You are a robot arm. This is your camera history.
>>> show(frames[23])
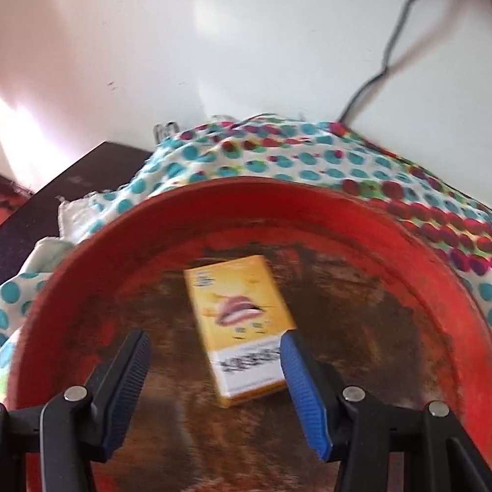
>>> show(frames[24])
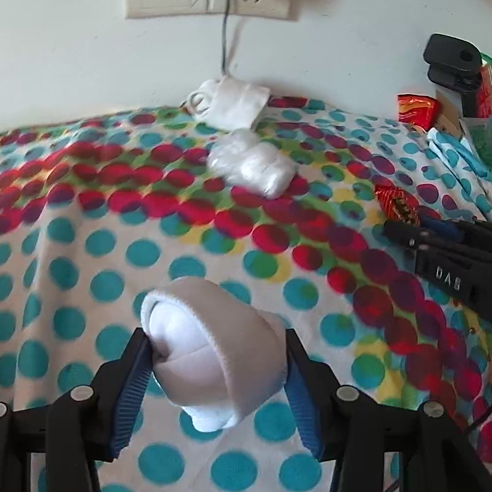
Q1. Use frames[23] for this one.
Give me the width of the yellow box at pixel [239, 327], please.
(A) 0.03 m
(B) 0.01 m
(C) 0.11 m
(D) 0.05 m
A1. (D) 0.05 m

